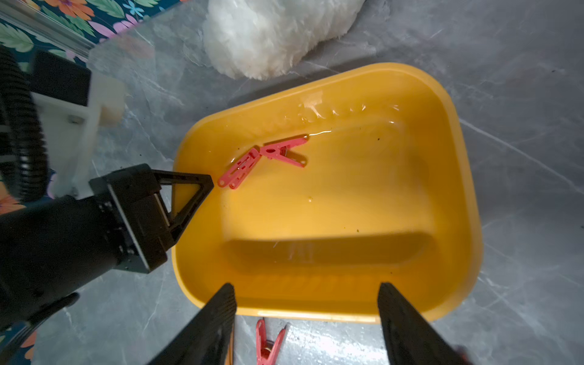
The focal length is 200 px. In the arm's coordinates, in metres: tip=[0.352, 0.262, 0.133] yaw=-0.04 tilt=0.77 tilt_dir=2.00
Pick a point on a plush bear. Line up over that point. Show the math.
Plush bear: at (268, 34)
Going straight down, the gripper lands at: (347, 258)
Gap right in the image ≈ -0.039 m
Gap up in the image ≈ 0.169 m
Image right, in the arm's axes = (cos(yaw), sin(yaw)) = (cos(-0.04), sin(-0.04)) = (0.999, -0.040)
Image up, in the arm's axes = (-sin(yaw), cos(yaw)) = (0.040, 0.999)
Move = gap right × image right + gap up × image up = -0.039 × (0.999, -0.040) + 0.169 × (0.040, 0.999) = (-0.032, 0.170) m
Goal = tip + move = (0.352, 0.262) + (-0.032, 0.170) = (0.320, 0.432) m
Distance to move = √((-0.032)² + 0.170²) = 0.173 m
Lined up before the move (within 0.02 m)? 0.173 ≥ 0.02, so no
